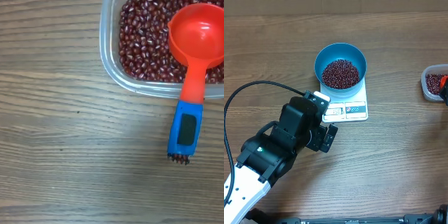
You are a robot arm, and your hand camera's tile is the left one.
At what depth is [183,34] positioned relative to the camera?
0.880 feet

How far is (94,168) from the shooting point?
0.323m

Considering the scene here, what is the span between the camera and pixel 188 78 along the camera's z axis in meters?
0.230

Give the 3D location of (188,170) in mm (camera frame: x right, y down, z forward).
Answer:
(90, 68, 308)

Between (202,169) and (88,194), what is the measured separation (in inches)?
5.48

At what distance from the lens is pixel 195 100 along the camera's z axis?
0.224 meters

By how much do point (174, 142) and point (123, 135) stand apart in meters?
0.105

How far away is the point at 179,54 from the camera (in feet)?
0.800

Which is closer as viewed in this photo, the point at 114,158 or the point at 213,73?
the point at 213,73

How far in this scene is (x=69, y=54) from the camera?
1.055ft

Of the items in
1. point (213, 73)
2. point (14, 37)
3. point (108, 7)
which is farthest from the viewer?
point (14, 37)

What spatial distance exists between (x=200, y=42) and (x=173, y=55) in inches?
1.38

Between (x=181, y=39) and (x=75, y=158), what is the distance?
18.2 centimetres

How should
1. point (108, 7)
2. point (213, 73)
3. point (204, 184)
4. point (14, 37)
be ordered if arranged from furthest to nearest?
point (14, 37)
point (204, 184)
point (213, 73)
point (108, 7)

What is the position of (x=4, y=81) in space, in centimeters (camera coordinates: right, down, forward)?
(-13.4, -3.8, 33.3)

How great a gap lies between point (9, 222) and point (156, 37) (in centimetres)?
29.0

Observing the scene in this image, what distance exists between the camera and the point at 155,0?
10.80 inches

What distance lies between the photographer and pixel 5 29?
1.085ft

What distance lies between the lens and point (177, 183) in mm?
310

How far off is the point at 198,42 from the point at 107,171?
0.178 metres

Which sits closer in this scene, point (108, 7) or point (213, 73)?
point (108, 7)

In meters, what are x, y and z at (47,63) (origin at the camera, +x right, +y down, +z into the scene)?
(-0.079, -0.059, 0.325)

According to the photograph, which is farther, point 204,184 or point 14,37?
point 14,37
